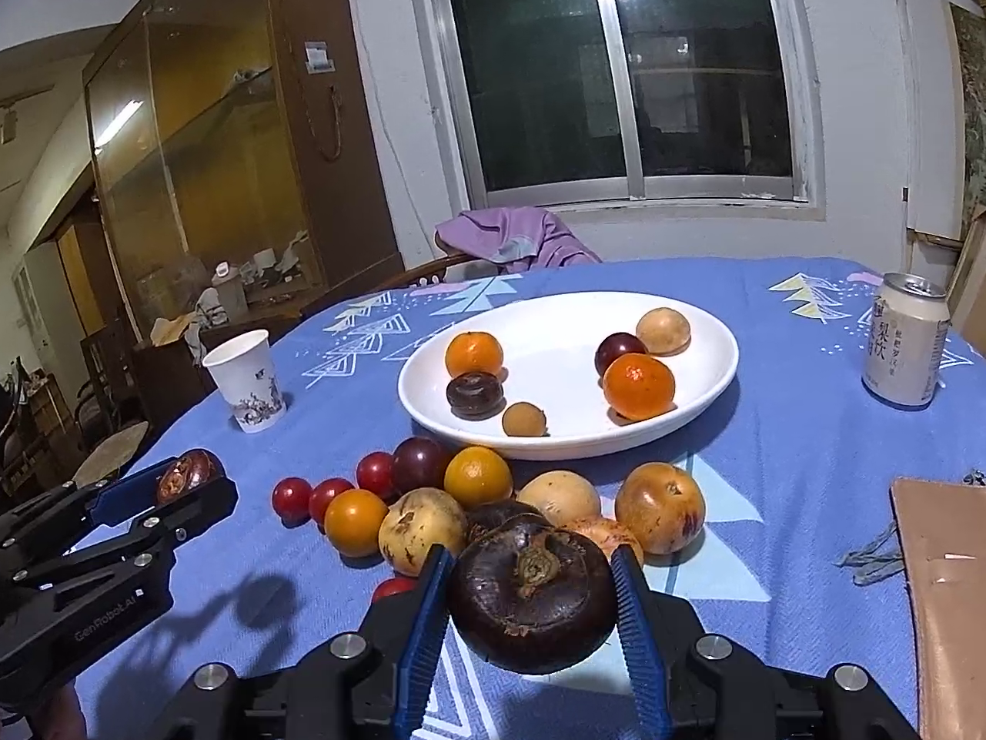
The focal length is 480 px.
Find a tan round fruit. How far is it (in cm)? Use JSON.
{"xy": [660, 504], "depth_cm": 20.6}
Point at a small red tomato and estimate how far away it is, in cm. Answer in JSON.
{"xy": [292, 494], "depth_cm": 27.7}
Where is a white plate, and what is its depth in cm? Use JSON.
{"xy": [549, 337], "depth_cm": 43.7}
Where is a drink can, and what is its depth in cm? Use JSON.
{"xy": [908, 330], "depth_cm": 24.7}
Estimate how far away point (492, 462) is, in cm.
25.3
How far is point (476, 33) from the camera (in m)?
1.145
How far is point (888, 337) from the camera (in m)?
0.264
